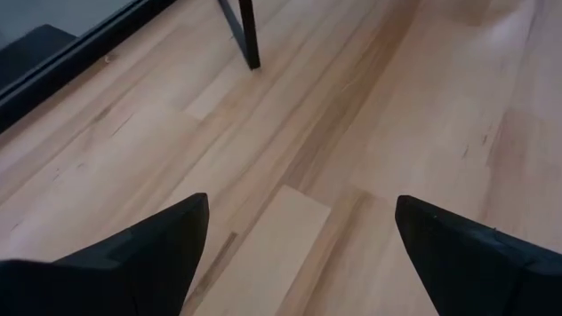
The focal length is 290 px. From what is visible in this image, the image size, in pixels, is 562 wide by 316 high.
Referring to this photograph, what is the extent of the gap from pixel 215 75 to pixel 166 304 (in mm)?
250

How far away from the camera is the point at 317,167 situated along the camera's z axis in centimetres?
23.0

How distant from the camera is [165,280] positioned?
74mm

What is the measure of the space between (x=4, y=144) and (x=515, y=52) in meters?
0.495

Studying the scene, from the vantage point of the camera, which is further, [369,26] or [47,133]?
[369,26]

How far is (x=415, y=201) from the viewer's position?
99 millimetres

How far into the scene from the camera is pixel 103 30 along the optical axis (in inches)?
12.24

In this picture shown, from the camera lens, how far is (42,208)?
8.76 inches

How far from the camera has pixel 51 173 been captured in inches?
9.40

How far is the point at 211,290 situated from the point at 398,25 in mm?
323

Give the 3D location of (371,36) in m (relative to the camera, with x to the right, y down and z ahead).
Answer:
(0.098, -0.132, 0.312)

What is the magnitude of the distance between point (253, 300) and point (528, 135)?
255 mm

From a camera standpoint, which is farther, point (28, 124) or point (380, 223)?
point (28, 124)

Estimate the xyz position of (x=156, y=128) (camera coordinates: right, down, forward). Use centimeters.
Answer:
(-11.2, -2.7, 25.9)

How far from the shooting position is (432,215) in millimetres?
86

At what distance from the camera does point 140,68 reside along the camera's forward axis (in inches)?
11.89

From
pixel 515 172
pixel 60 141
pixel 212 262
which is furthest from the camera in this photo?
pixel 60 141

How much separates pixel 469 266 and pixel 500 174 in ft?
0.628

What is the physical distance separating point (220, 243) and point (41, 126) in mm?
212

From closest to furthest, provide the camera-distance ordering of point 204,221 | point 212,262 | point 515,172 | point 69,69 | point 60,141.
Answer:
point 204,221, point 212,262, point 515,172, point 60,141, point 69,69

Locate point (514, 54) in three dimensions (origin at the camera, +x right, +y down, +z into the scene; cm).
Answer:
(23.6, -10.5, 28.7)

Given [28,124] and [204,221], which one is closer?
[204,221]

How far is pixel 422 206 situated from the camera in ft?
0.308
